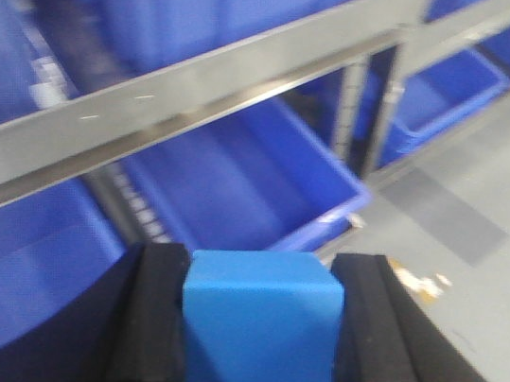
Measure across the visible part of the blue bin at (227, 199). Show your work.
Physical span ≈ 35.2 cm
Opposite edges: (165, 224), (334, 157)
Span in the image = √((334 - 165)² + (224 - 157)²) = 182 px
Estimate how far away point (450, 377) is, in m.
0.07
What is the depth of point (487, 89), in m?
1.25
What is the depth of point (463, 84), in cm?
135.7
